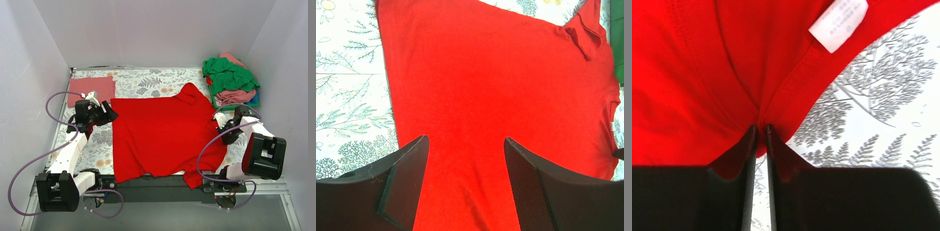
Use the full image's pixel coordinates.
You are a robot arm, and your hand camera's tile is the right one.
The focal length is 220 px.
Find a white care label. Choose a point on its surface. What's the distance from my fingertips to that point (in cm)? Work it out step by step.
Where the fingertips would meet: at (760, 128), depth ≈ 14.9 cm
White care label: at (839, 18), depth ≈ 10.1 cm
Forward = object depth − fingertip depth = 10.1 − 14.9 = -4.8 cm
Right of the fingertips ≈ 3.7 cm
Down from the fingertips ≈ -5.7 cm
Total distance = √(forward² + right² + down²) = √((-4.8)² + 3.7² + (-5.7)²) = 8.3 cm
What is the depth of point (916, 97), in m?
0.13
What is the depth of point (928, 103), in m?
0.13
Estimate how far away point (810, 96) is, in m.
0.13
